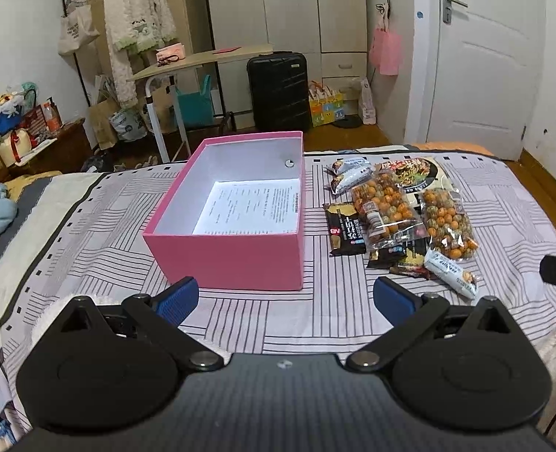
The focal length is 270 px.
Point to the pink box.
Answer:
(227, 253)

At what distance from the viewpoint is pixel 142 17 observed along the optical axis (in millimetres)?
1024

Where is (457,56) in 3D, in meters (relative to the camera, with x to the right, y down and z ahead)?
(0.927, -0.865, 0.983)

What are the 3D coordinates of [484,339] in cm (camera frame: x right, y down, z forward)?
(5.8, 3.3, 5.6)

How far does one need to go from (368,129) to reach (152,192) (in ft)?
5.111

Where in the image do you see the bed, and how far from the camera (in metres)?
[353,318], 0.327 metres

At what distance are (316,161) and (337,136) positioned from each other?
1.168m

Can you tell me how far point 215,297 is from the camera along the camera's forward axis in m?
0.374

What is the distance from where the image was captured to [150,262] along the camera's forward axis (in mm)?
434

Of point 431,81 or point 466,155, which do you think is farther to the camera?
point 431,81

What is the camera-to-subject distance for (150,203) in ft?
1.824

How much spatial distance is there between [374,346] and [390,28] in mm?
1695

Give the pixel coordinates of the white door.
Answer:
(481,79)

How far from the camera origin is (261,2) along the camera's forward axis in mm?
1266

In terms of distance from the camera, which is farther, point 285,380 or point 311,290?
point 311,290

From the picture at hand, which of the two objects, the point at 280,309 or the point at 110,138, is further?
the point at 110,138

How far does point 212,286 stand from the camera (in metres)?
0.380

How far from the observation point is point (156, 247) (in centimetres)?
33.6

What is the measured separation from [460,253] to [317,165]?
14.41 inches

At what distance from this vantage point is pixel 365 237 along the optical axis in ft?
1.312
